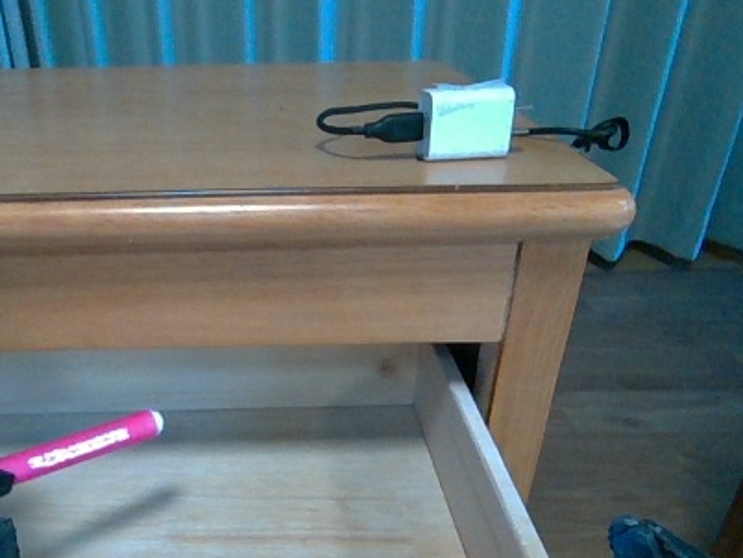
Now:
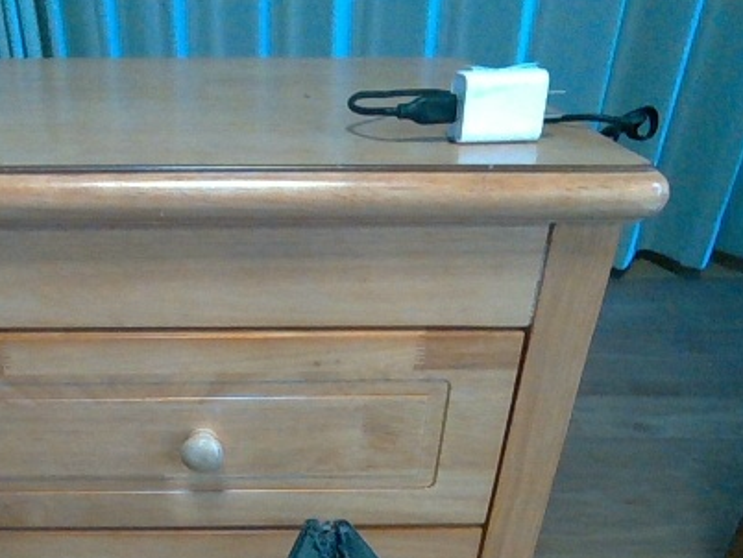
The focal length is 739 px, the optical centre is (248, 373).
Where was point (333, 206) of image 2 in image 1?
[301, 229]
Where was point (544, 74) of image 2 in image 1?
[510, 91]
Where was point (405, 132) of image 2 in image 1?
[375, 149]
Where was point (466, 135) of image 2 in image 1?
[434, 153]
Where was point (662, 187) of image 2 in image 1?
[628, 204]
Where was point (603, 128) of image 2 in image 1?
[573, 140]
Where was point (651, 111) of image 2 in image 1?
[622, 122]
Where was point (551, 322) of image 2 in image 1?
[523, 337]
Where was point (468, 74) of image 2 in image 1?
[434, 93]
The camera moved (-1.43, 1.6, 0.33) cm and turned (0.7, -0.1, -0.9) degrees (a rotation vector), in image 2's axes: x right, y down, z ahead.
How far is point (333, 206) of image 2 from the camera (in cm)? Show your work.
Same point in image 1: (301, 229)
Lens distortion: small
Without the rotation = (301, 229) rotated by (-0.7, 0.1, 0.9) degrees = (304, 239)
Shift in y = 239 - 206 = 33 px
Pixels from centre = 239 - 373 = -134 px
Depth = (focal length × move down - pixels from centre × move ahead) / shift = (739 × 1.6 - (-134) × 0.33) / 33 = (1182.4 - (-44.22)) / 33 = 1226.62 / 33 = 37.2 cm
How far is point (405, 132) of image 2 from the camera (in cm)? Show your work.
Same point in image 1: (375, 149)
Lens distortion: small
Without the rotation = (375, 149) rotated by (-0.7, 0.1, 0.9) degrees = (379, 161)
Shift in y = 161 - 132 = 29 px
Pixels from centre = 161 - 373 = -212 px
Depth = (focal length × move down - pixels from centre × move ahead) / shift = (739 × 1.6 - (-212) × 0.33) / 29 = (1182.4 - (-69.96)) / 29 = 1252.36 / 29 = 43.2 cm
